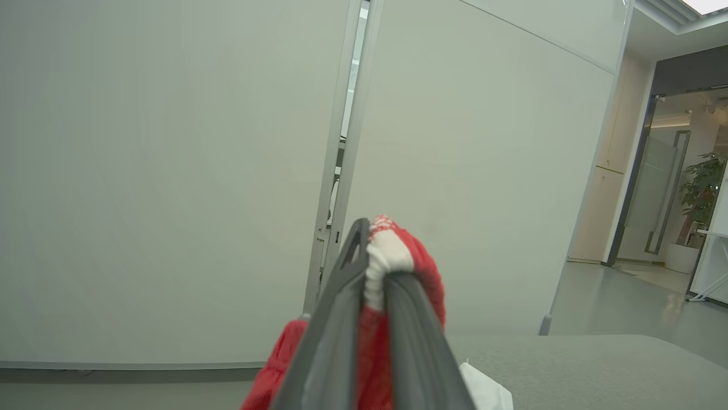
**Question:** Check if pixel (76, 88) is closer to camera than pixel (183, 343).
**Answer:** yes

**Question:** please estimate depth for pixel (414, 294)
I need it in centimeters.
**Answer:** I'd estimate 7.3 cm.

**Question:** Is pixel (373, 136) nearer the camera than pixel (498, 377) is?
**Answer:** no

**Question:** Based on this photo, what's the distance between pixel (76, 88) and pixel (498, 377) (centimeters)?
**Answer:** Straight line: 103.7 cm.

**Question:** How far does pixel (175, 287) lie from the point of view of this shot (centimeters)?
**Answer:** Pixel (175, 287) sits about 72.3 cm away.

**Question:** how far between pixel (183, 343) and pixel (414, 294)
I need it in centimeters.
**Answer:** Roughly 91.9 cm.

